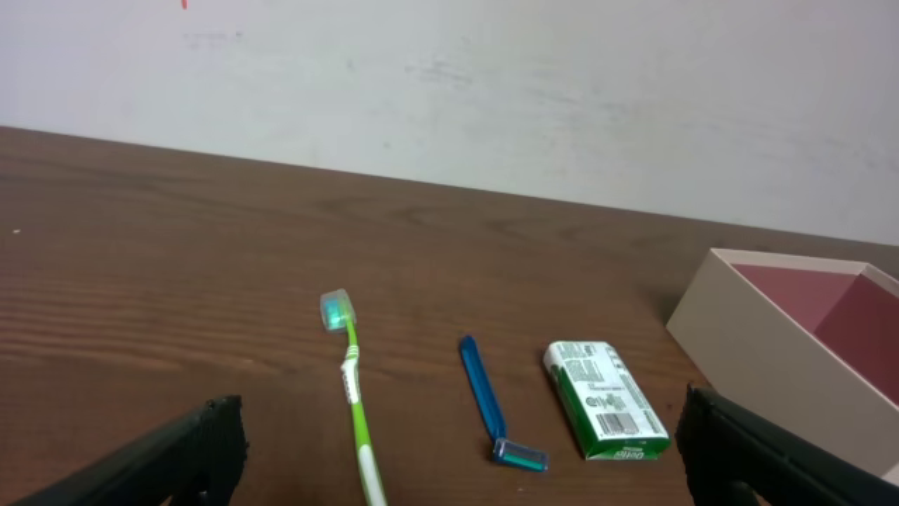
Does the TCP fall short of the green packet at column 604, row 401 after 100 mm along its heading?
Yes.
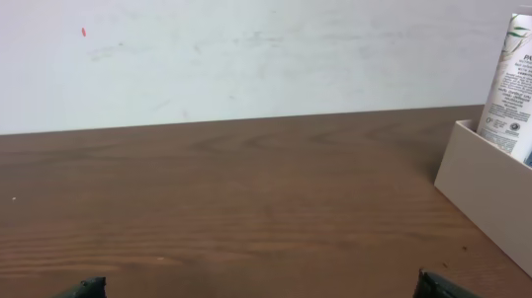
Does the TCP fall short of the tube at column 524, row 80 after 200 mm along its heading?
Yes.
